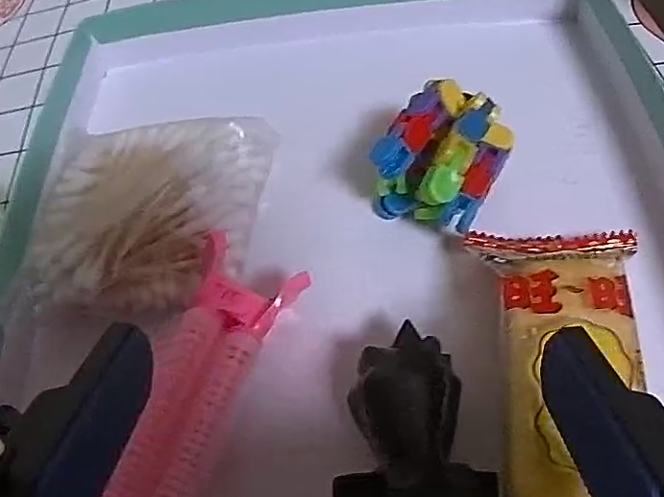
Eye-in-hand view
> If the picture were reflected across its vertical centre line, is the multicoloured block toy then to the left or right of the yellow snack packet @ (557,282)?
Right.
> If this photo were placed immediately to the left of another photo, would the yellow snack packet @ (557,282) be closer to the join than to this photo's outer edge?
Yes.
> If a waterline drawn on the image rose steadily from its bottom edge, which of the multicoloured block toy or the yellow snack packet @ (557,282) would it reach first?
The yellow snack packet.
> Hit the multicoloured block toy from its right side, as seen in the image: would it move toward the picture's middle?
Yes.
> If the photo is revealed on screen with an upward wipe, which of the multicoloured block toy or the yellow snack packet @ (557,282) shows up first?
The yellow snack packet.
